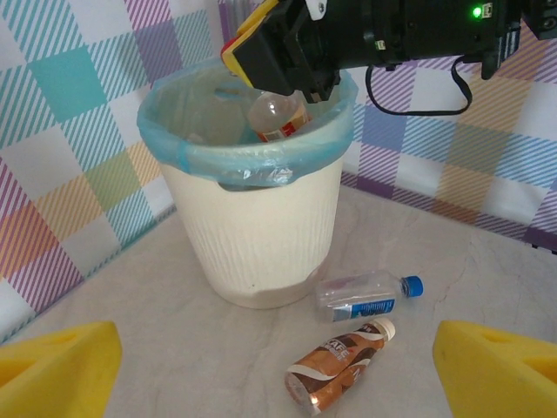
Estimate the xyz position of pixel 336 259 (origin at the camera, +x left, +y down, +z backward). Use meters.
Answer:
(-0.110, 0.086, -0.601)

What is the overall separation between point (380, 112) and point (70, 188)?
58.8 centimetres

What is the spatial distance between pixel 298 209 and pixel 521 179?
47.1 centimetres

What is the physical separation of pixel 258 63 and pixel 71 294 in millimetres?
527

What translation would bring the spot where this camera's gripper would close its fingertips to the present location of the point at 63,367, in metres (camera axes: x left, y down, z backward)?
(0.044, -0.003, 0.023)

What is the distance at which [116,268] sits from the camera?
618mm

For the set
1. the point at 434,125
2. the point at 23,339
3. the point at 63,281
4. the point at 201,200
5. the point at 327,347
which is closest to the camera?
the point at 201,200

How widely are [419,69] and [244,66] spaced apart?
0.45 metres

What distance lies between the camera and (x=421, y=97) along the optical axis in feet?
2.06

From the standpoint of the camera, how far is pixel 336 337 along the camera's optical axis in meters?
0.45

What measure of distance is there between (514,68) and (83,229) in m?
0.76

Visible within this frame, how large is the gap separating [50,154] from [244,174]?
358mm

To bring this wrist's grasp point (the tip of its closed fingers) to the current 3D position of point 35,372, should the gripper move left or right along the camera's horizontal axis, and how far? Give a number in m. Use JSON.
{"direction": "left", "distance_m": 0.046}

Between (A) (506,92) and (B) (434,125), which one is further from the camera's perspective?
(B) (434,125)

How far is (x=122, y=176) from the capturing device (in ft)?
2.06

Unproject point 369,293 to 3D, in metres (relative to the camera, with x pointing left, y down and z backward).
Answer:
(-0.137, 0.119, -0.488)

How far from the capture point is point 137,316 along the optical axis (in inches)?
21.16

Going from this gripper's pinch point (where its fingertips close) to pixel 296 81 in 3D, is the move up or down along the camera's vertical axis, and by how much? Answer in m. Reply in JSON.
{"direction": "up", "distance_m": 0.133}

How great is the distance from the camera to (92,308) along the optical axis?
0.55m

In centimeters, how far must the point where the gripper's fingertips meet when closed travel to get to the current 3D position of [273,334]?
43.1

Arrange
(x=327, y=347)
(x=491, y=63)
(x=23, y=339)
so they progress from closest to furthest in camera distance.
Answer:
(x=491, y=63)
(x=327, y=347)
(x=23, y=339)

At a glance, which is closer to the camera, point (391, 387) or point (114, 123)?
point (391, 387)

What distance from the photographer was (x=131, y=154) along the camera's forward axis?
2.066 feet

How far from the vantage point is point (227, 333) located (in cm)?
50.5

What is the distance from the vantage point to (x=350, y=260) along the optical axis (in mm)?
595

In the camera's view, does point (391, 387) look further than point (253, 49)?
Yes

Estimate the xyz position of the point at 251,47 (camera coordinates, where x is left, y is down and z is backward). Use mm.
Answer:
(17, -122, -256)
